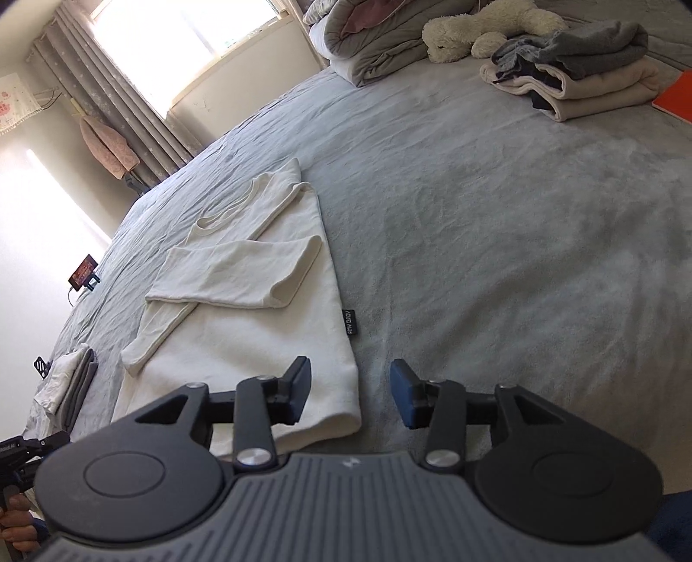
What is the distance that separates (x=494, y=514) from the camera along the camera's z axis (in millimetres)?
40

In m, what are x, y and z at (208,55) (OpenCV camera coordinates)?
(-1.152, -1.894, 1.944)

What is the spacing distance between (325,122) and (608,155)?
554 millimetres

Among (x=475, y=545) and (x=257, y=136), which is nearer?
(x=475, y=545)

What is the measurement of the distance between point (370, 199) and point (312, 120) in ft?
1.580

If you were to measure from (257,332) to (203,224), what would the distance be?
1.267ft

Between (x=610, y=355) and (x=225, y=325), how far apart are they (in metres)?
0.322

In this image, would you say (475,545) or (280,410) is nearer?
(475,545)

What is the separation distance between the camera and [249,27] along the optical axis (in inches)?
73.68

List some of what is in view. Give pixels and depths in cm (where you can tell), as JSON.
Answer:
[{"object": "cream long-sleeved shirt", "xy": [259, 337], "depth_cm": 27.2}, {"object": "grey bed", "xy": [497, 259], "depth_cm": 19.8}, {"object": "orange book", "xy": [679, 100]}, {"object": "plush toy", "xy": [467, 30], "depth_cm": 45.2}, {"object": "stand", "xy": [89, 285], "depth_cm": 105.4}]

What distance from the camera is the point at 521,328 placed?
16.0cm

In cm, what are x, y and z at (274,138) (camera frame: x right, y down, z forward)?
(-19.3, -38.8, 76.1)

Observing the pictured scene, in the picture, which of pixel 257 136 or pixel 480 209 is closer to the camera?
pixel 480 209

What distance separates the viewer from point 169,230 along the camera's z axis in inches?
29.47

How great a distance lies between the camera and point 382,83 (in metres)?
0.625

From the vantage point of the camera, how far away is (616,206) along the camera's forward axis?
16.6 centimetres

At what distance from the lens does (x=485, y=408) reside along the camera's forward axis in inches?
3.23

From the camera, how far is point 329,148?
49.7cm
